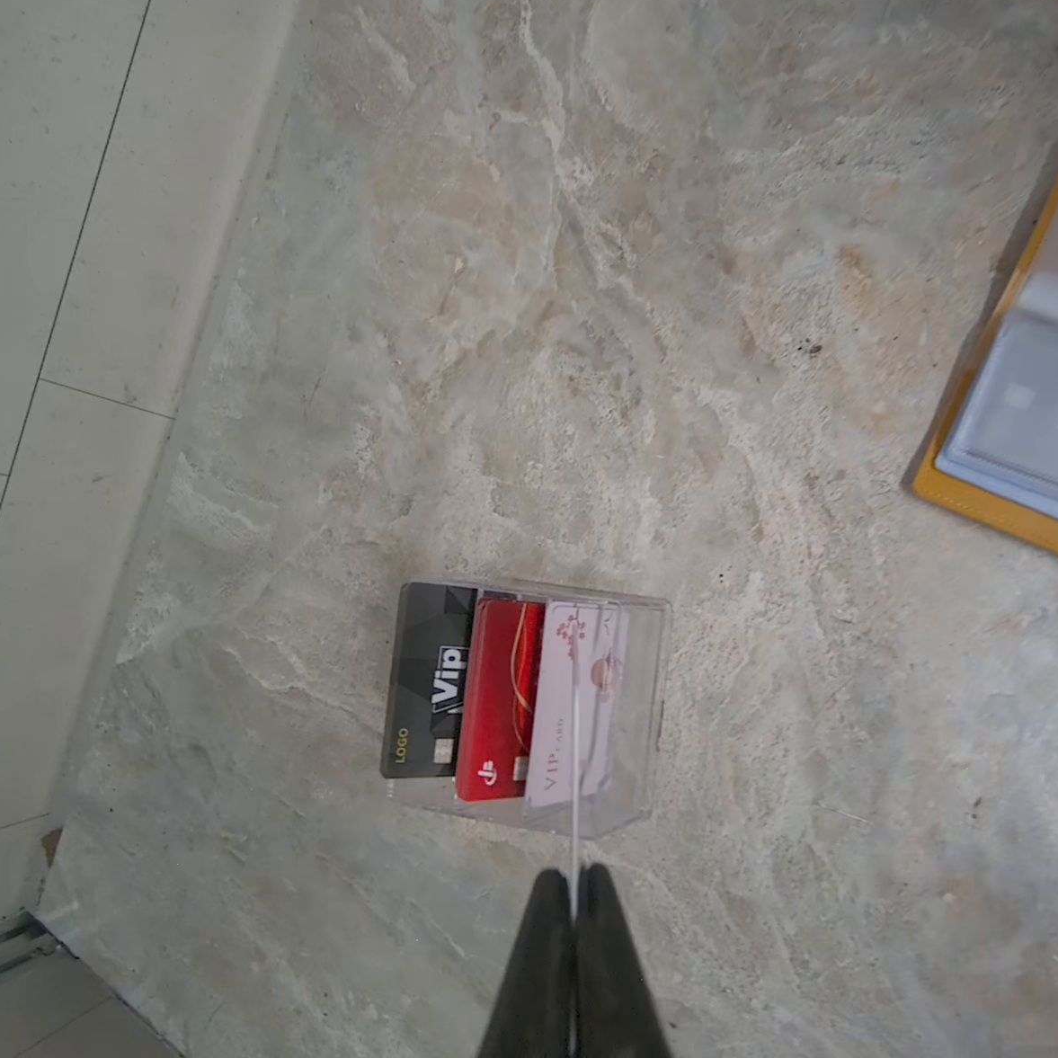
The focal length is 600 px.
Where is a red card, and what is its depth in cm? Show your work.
Position in the image: (508, 621)
Opposite edges: (465, 697), (533, 705)
Apparent size = √((533 − 465)² + (705 − 697)²) = 68 px
Physical size ≈ 3.4 cm
Depth = focal length × physical size ÷ apparent size = 600 × 3.4 ÷ 68 = 30.0 cm
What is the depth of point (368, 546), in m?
0.38
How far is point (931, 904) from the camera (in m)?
0.27
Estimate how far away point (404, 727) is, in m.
0.28
